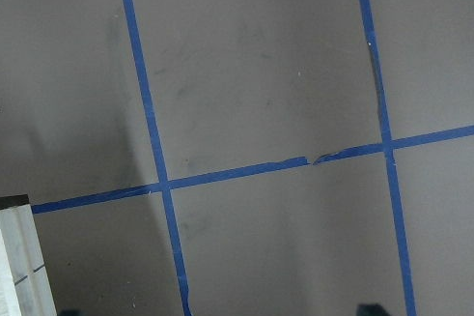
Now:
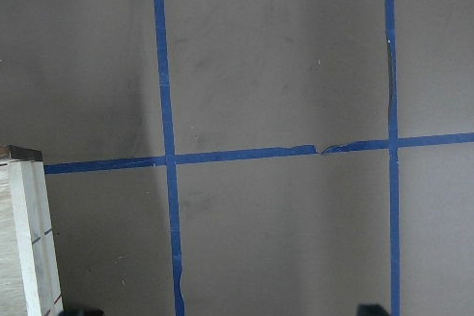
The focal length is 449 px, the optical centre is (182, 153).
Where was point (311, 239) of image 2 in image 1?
[313, 250]
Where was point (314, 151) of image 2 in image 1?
[306, 162]
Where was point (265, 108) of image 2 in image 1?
[250, 126]
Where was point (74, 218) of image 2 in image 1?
[81, 249]
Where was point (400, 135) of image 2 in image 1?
[393, 137]
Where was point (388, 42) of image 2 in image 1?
[369, 44]
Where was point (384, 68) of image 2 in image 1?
[368, 71]
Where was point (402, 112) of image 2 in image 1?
[393, 113]
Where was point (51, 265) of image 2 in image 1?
[45, 299]
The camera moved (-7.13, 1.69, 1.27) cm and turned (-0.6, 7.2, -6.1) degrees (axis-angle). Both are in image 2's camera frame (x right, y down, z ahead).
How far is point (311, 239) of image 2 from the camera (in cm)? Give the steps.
In image 1: (313, 250)
Lens distortion: small
With the camera's turn undone = (313, 250) rotated by (0.6, -7.2, 6.1) degrees = (243, 253)
Shift in x = 243 - 311 = -68 px
Pixels from centre = 243 - 182 = 61 px
Depth = (focal length × move right - pixels from centre × move ahead) / shift = (449 × (-7.13) - 61 × 1.27) / (-68) = (-3201.37 - 77.47) / (-68) = -3278.84 / (-68) = 48.2 cm
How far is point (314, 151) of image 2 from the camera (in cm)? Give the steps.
In image 1: (306, 162)
Lens distortion: small
With the camera's turn undone = (306, 162) rotated by (0.6, -7.2, 6.1) degrees = (246, 167)
Shift in x = 246 - 314 = -68 px
Pixels from centre = 246 - 182 = 64 px
Depth = (focal length × move right - pixels from centre × move ahead) / shift = (449 × (-7.13) - 64 × 1.27) / (-68) = (-3201.37 - 81.28) / (-68) = -3282.65 / (-68) = 48.3 cm
